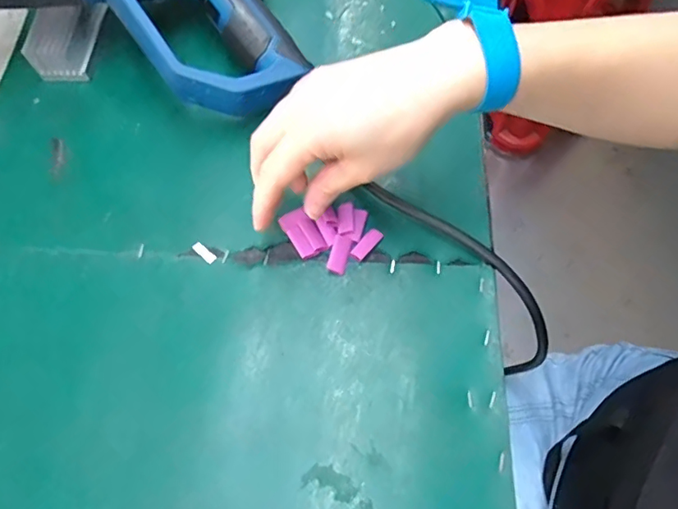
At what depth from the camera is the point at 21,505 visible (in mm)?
314

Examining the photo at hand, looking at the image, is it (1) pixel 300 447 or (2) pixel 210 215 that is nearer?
(1) pixel 300 447

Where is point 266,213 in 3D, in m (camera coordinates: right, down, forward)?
(-0.046, -0.026, 0.338)

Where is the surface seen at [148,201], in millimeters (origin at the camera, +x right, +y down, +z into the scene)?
(-140, -39, 396)

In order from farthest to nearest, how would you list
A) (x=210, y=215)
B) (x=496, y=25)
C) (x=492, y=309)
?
(x=210, y=215) > (x=492, y=309) > (x=496, y=25)

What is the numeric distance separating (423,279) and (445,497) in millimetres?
134

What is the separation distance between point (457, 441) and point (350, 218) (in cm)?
16.0

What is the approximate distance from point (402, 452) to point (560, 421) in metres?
0.216

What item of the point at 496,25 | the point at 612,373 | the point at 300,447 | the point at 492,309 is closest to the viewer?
the point at 496,25

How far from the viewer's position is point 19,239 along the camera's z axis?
15.19 inches

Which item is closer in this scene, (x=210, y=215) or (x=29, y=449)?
(x=29, y=449)

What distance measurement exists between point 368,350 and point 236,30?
0.257 meters

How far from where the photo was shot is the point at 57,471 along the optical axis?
0.321 m

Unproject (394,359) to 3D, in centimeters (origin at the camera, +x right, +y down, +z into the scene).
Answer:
(3.5, 6.6, 33.6)

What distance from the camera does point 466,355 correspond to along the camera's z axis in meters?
0.339

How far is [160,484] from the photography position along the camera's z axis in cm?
31.5

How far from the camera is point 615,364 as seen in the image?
0.483 meters

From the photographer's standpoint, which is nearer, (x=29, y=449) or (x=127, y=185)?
(x=29, y=449)

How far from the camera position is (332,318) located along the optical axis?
13.79 inches

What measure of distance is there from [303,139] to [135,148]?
0.181m

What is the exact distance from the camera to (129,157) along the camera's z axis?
1.357 ft

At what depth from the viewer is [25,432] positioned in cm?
33.1

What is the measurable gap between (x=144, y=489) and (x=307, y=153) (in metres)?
0.218
